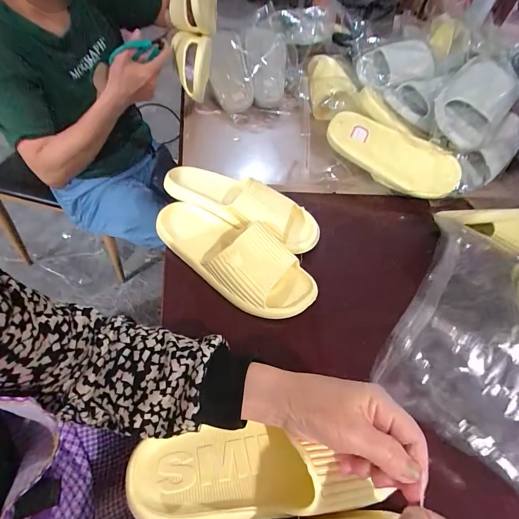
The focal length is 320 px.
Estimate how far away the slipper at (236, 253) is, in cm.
44.5
